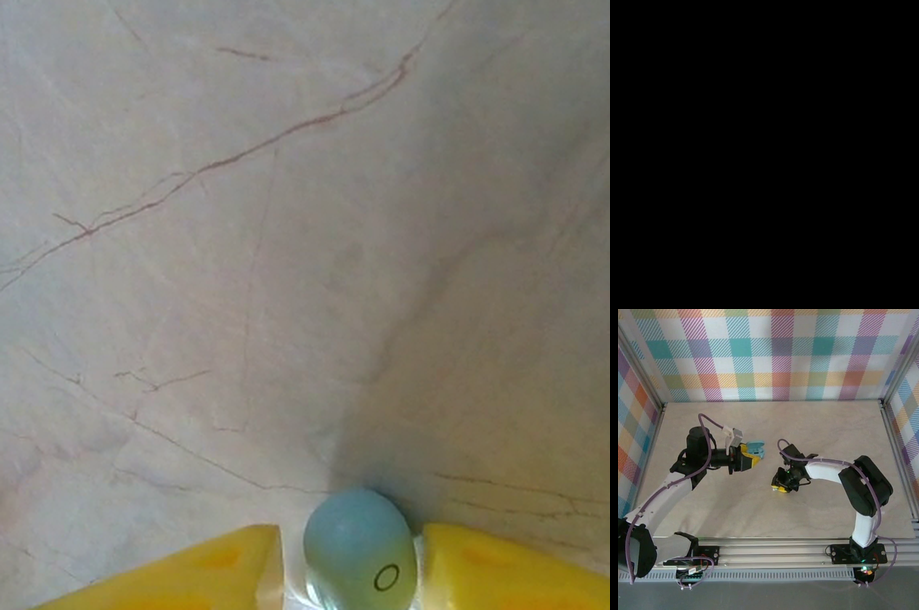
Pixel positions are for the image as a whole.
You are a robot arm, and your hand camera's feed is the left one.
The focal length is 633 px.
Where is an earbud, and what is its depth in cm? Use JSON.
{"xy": [362, 555], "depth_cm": 8.3}
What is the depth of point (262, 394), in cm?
9.5
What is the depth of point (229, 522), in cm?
12.0
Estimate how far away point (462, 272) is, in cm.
6.7
